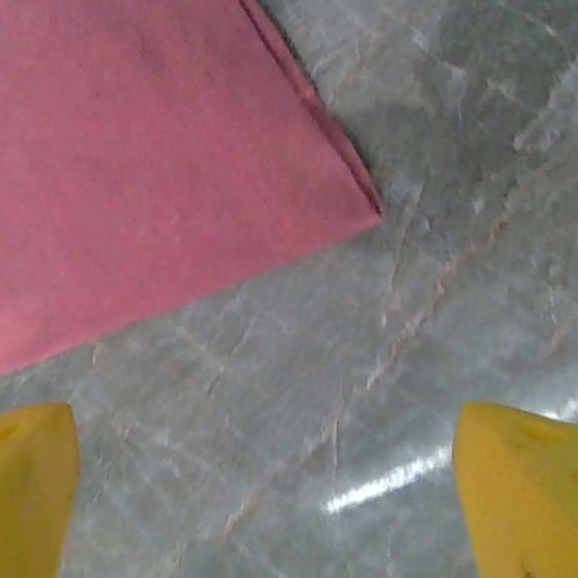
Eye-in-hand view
1. For the cloth at <46, 131>, give the up-or-down offset from the gripper's boresight in the wrist image. Report lengths in mm.
Up 19 millimetres.
2. Do you need to move left to be aligned with the cloth at <46, 131>?
Yes.
3. Along the approach axis only, how far from the fingertips to the cloth at <46, 131>, in mm?
About 87 millimetres.
